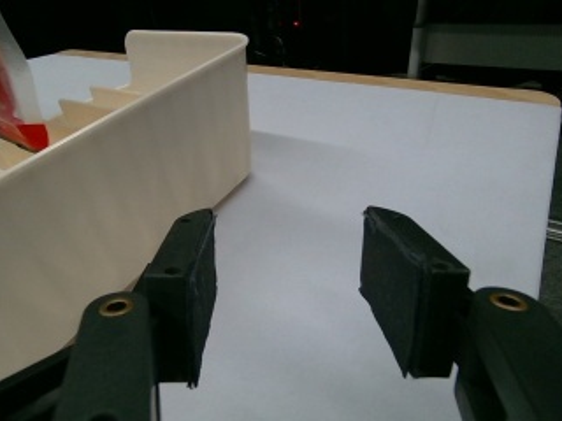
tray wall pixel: (88, 188)
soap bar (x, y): not in the image
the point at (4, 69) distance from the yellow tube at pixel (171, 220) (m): yellow tube not visible
